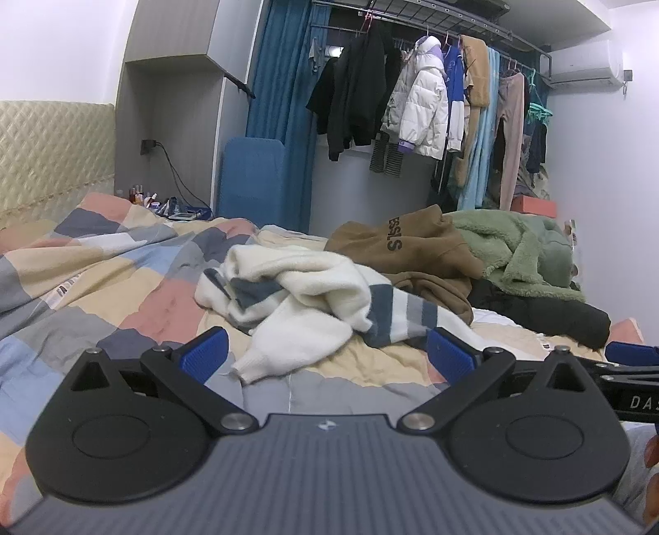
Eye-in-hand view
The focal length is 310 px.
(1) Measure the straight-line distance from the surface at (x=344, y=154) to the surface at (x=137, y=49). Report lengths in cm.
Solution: roughly 189.1 centimeters
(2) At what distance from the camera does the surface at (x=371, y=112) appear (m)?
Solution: roughly 1.524 meters
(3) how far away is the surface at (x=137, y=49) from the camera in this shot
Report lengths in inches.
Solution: roughly 42.7 inches
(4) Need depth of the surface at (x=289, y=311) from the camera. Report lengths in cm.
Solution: roughly 58.3 centimeters
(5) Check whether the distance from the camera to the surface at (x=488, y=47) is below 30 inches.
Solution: no
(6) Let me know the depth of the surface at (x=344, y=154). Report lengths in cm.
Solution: roughly 260.3 centimeters
